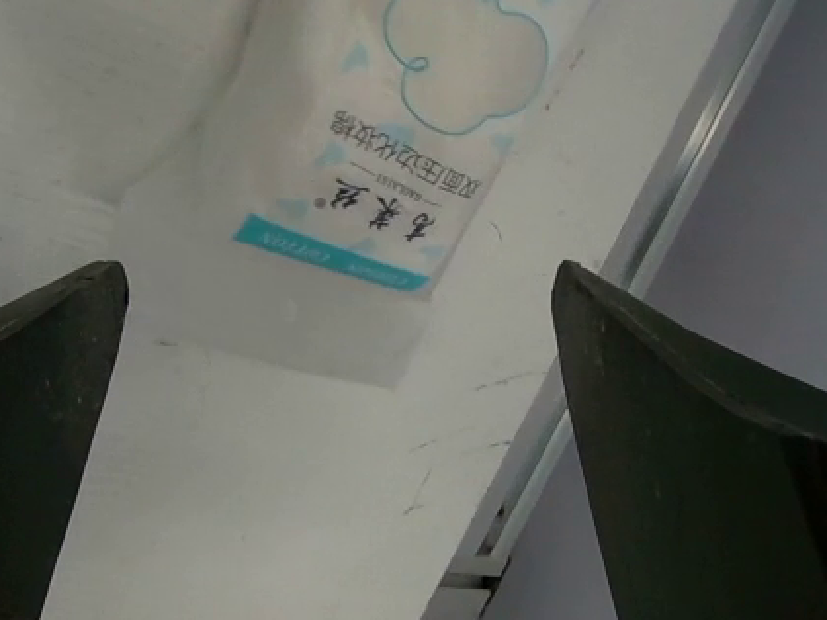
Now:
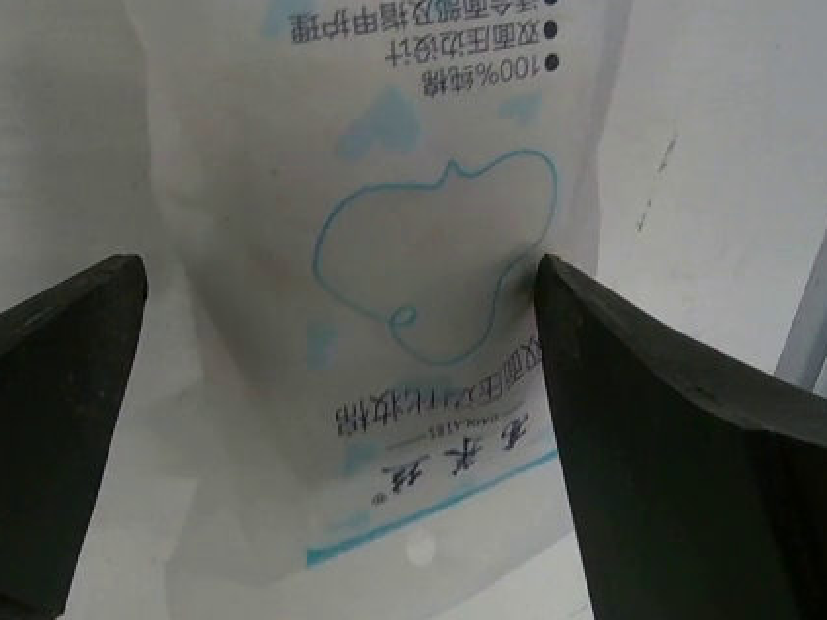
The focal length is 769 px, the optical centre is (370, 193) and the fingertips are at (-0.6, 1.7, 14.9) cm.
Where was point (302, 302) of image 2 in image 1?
[365, 19]
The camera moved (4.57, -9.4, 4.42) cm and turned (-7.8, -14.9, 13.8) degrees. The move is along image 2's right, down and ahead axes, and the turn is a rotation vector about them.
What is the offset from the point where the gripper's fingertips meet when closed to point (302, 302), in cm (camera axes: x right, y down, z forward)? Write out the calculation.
In image 1: (365, 19)
Lens distortion: small
Corrected for the turn = (365, 19) rotated by (7.8, 14.9, -13.8) degrees = (513, -119)
Disparity in y = -119 − 302 = -421 px
Pixels from centre = -119 − 193 = -312 px
Depth = (focal length × move down − pixels from centre × move ahead) / disparity = (769 × (-9.4) − (-312) × 4.42) / (-421) = (-7228.6 − (-1379.04)) / (-421) = -5849.56 / (-421) = 13.9 cm
Right of the camera = (x − centre x) × depth / focal length = (302 − 370) × 13.9 / 769 = -1.2 cm
Down from the camera = (y − centre y) × depth / focal length = (302 − 193) × 13.9 / 769 = 2.0 cm
Offset = (right, down, depth) − fingertips = (-1.2, 2.0, 13.9) − (-0.6, 1.7, 14.9) = (-0.6, 0.3, -1.0) cm
If I closed now, would that point be between the fingertips? yes
